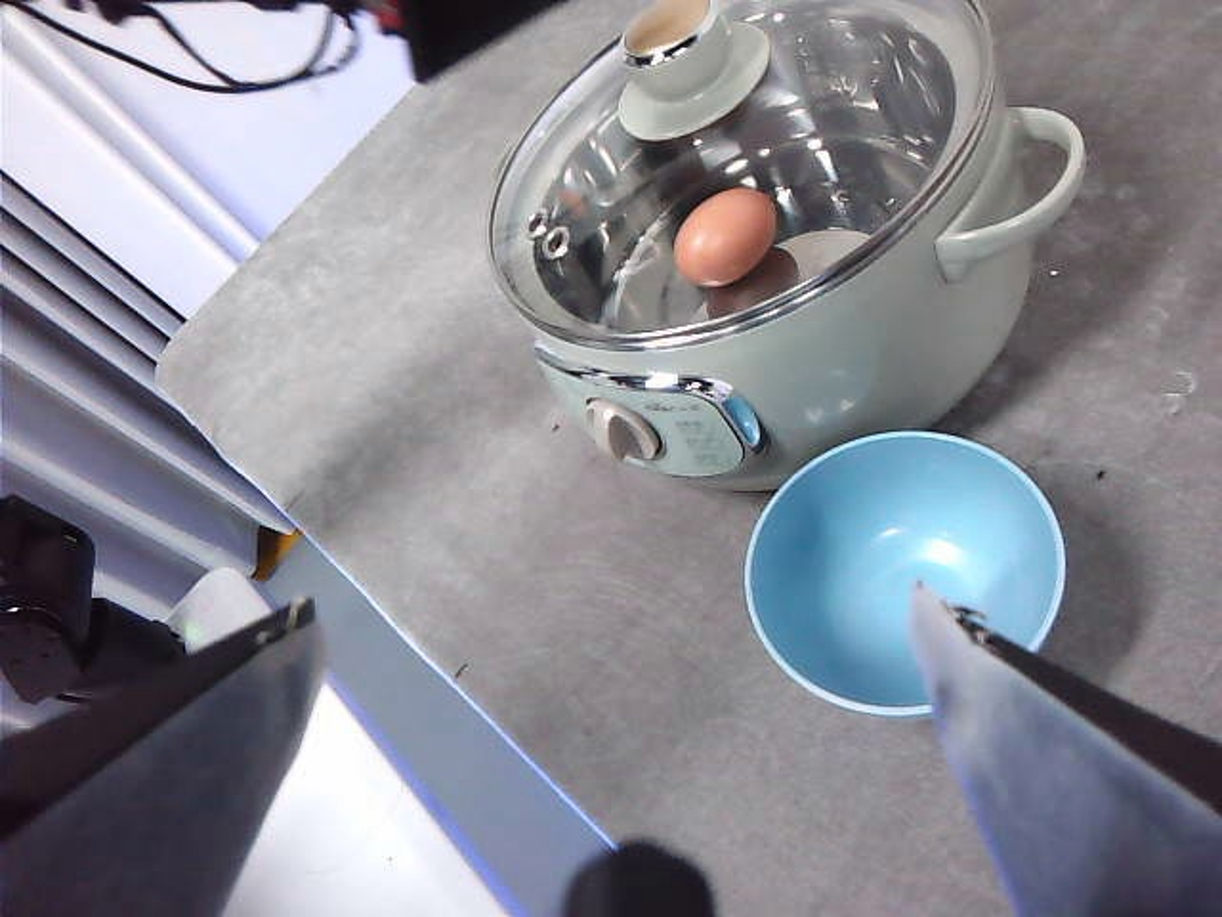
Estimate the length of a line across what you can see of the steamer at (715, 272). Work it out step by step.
Actual size ≈ 22.8 cm
Edges: (559, 394), (993, 57)
Size in the image = √((993 − 559)² + (394 − 57)²) = 549 px
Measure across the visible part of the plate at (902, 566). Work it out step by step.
Actual size ≈ 12.1 cm
Edges: (766, 647), (1039, 489)
Size in the image = √((1039 − 766)² + (647 − 489)²) = 315 px
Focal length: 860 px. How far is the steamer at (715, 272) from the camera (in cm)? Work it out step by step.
Distance = focal length × actual size / size in the image = 860 × 22.8 / 549 = 35.7 cm
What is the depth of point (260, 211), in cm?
144.1
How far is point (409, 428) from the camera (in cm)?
60.0
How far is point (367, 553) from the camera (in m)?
0.551
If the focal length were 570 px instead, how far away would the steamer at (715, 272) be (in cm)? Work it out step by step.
Distance = focal length × actual size / size in the image = 570 × 22.8 / 549 = 23.7 cm
